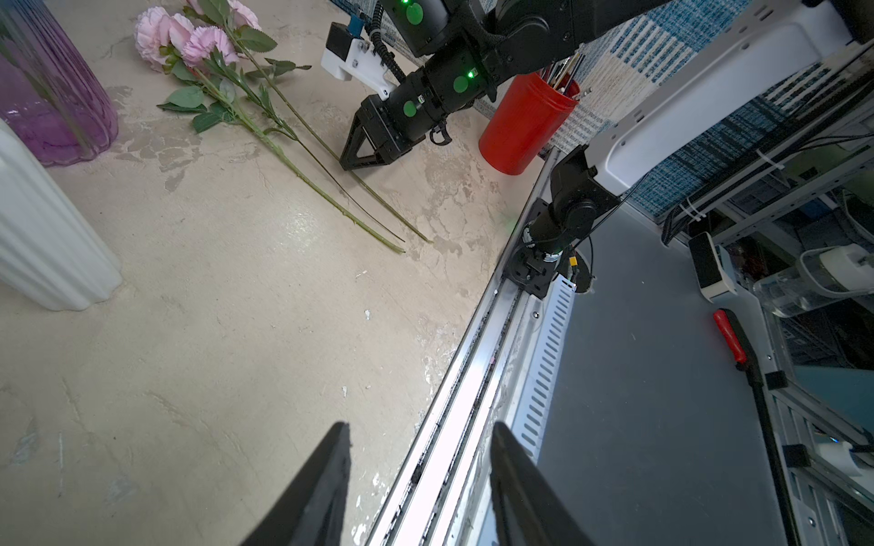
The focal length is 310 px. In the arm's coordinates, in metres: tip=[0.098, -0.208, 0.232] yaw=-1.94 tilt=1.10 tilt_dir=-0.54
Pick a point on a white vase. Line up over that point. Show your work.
White vase: pixel (59, 264)
Going straight down, the gripper lands at: (342, 470)
Gap right in the image ≈ -0.226 m
Gap up in the image ≈ 0.114 m
Image right, in the arm's axes = (cos(yaw), sin(yaw)) = (cos(-1.94), sin(-1.94)) = (-0.361, -0.933)
Image up, in the arm's axes = (-sin(yaw), cos(yaw)) = (0.933, -0.361)
Move = gap right * image right + gap up * image up = -0.226 * (-0.361, -0.933) + 0.114 * (0.933, -0.361) = (0.188, 0.170) m
Target = tip + move = (0.098, -0.208) + (0.188, 0.170) = (0.286, -0.038) m
Distance to move = sqrt(0.188^2 + 0.170^2) = 0.253 m
Lined up before moving (within 0.02 m)? 0.253 >= 0.02, so no
